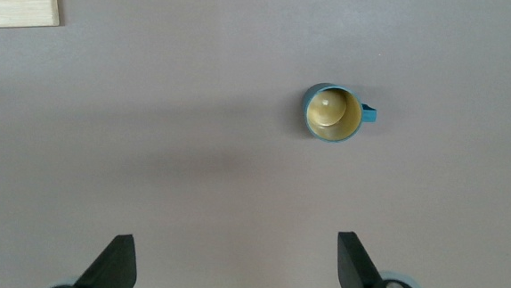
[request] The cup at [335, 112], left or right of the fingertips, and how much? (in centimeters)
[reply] Right: 14.2 centimeters.
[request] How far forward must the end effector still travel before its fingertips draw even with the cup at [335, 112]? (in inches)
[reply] About 16.4 inches.
